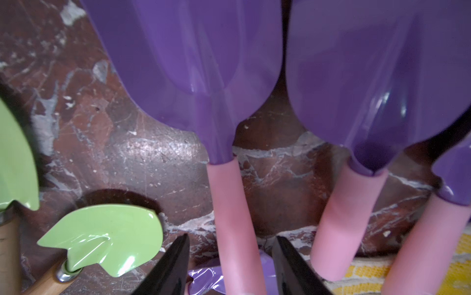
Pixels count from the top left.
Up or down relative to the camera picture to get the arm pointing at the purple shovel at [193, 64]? up
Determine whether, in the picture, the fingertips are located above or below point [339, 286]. above
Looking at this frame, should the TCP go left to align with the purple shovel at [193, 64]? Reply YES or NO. YES
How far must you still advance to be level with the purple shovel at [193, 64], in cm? 2.3cm
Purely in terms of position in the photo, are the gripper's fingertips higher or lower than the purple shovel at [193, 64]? lower
